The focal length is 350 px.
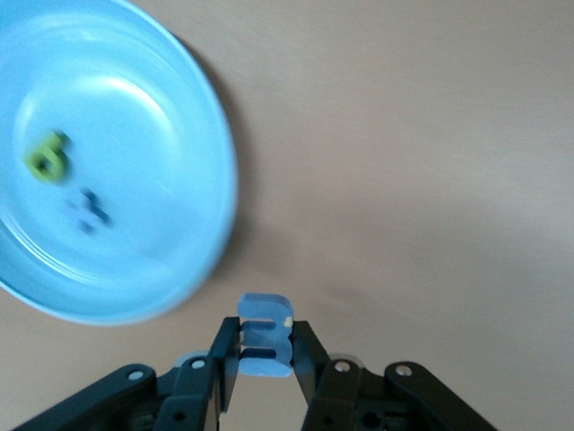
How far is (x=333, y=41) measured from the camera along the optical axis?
19.5 centimetres

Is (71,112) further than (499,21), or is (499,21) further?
(71,112)

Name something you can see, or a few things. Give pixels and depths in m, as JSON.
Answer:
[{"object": "blue plate", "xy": [161, 118], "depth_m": 0.212}]

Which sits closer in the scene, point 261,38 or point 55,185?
point 261,38

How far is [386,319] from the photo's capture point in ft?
0.75

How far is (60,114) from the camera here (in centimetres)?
21.9

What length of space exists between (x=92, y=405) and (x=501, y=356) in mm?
237

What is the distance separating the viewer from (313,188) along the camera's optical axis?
0.705ft

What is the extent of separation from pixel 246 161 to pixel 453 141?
12.3 cm

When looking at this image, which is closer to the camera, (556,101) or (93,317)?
(556,101)

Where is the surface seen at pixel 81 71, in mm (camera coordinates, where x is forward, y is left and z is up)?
(211, 128, 91)

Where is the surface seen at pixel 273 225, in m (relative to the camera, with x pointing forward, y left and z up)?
(0.223, 0.010, -0.004)

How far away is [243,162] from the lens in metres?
0.22

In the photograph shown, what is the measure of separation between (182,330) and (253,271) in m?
0.07

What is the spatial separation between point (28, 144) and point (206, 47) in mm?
135

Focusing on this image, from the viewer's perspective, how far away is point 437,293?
0.726 feet

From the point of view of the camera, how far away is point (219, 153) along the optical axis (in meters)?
0.20

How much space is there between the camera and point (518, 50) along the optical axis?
18.5cm
